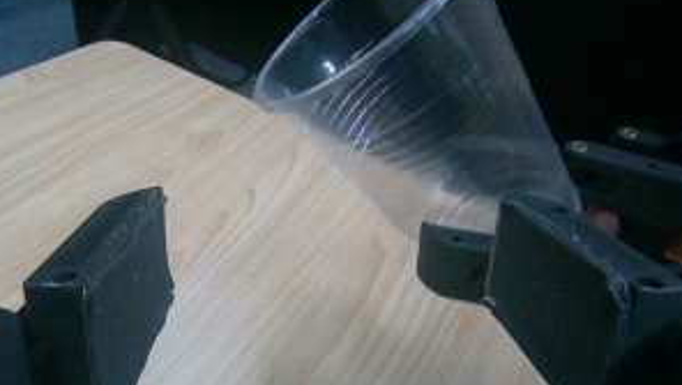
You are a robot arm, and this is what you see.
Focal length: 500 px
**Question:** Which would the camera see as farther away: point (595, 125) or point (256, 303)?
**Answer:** point (595, 125)

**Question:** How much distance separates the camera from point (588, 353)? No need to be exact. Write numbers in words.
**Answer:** three inches

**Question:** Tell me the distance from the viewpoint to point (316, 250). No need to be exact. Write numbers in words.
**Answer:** thirteen inches

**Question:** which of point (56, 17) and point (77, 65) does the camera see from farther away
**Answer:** point (56, 17)

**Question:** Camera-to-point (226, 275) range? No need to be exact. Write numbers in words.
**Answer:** twelve inches

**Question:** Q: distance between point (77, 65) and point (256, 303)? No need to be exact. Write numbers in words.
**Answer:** twelve inches

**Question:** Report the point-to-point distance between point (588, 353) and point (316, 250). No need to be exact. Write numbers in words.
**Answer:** ten inches

